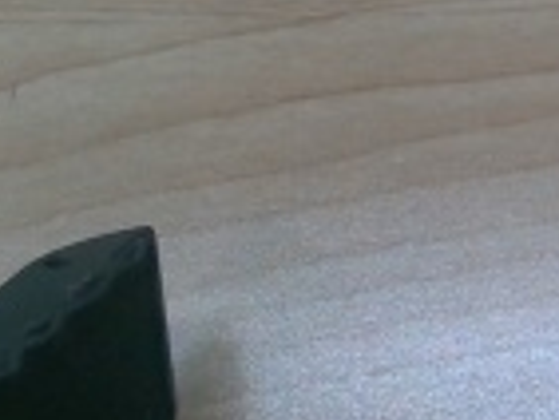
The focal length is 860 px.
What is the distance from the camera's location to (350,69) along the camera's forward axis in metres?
0.121

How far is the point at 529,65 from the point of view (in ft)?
0.381

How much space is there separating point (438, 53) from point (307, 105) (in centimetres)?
2.0

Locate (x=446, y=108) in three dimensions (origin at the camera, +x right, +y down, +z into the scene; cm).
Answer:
(2.3, -1.4, 11.5)

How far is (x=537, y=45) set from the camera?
11.7 centimetres

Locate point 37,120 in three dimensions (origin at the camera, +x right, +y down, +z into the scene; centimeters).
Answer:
(-3.1, -1.2, 12.7)

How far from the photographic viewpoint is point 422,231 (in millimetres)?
107

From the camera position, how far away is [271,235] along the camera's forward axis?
111 mm

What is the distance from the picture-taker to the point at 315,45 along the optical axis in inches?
4.90

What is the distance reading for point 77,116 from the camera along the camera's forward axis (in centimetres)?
12.6

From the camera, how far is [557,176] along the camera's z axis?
107 millimetres

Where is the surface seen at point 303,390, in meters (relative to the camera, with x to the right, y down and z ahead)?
(0.003, 0.021, 0.101)

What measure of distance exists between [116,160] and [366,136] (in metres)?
0.033

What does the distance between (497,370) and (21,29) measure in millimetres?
85

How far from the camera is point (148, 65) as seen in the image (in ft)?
0.420
